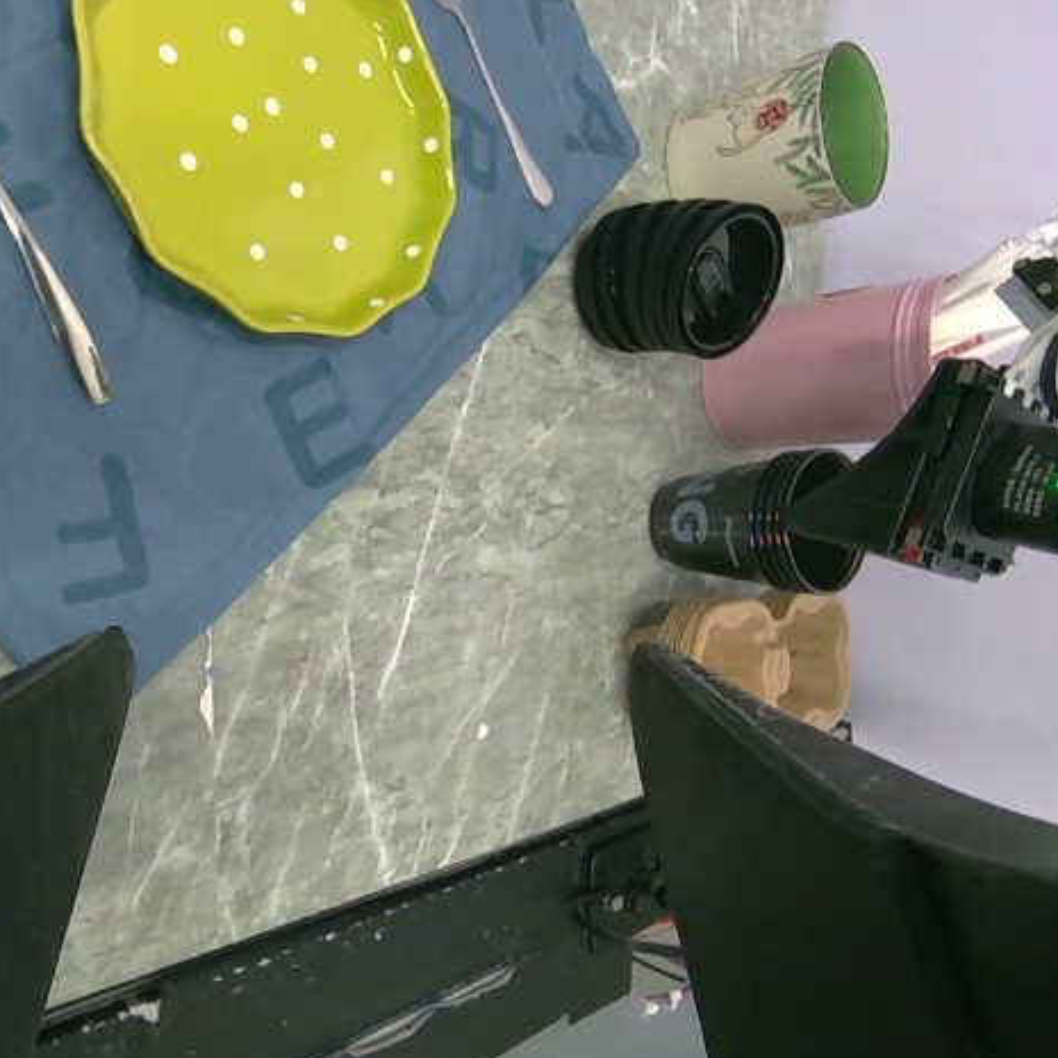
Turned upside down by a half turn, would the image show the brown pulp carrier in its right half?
No
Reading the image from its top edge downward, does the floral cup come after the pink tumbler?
No
